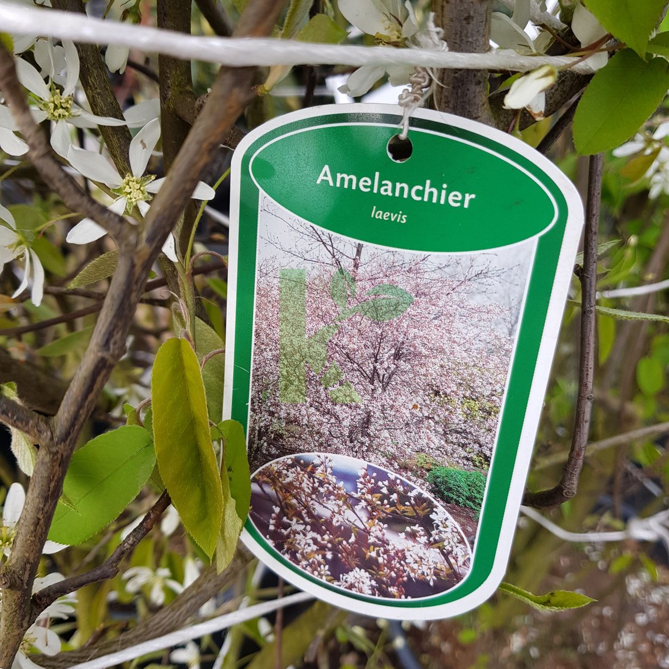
In the real world, the longest dimension of the plant label tag is about thirteen centimetres.
Taking its longest dimension, the green leaf at [185, 441] measures about five centimetres.
From the green leaf at [185, 441] to the brown branch at [585, 354] it is eleven centimetres.
